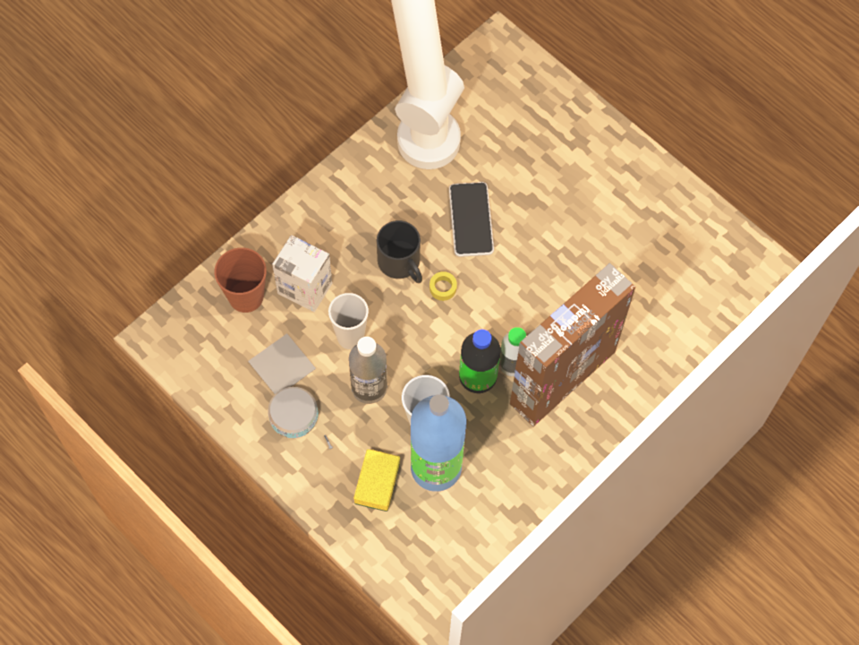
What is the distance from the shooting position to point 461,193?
2949 millimetres

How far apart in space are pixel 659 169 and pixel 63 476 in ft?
4.814

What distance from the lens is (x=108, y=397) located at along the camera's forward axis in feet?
11.694

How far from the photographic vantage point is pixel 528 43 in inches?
121.68

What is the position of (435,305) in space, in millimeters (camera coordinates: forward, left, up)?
(2868, -10, 31)

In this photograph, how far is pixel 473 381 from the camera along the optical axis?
9.025 feet

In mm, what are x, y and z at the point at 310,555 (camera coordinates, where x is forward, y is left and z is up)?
(3426, 254, -500)

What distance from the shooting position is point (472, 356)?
8.804 ft

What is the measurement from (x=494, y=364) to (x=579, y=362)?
14.3 cm

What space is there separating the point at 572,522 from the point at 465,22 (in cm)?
196.2

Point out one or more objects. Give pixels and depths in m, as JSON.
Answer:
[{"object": "phone", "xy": [471, 219], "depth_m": 2.928}]

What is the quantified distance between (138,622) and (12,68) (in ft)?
4.657

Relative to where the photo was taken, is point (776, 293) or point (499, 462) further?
point (499, 462)

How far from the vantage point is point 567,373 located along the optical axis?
2668mm

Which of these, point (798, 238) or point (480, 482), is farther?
point (798, 238)

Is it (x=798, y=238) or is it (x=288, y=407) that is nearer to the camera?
(x=288, y=407)

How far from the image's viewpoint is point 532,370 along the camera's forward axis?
8.461 ft

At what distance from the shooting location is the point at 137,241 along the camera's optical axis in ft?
12.200
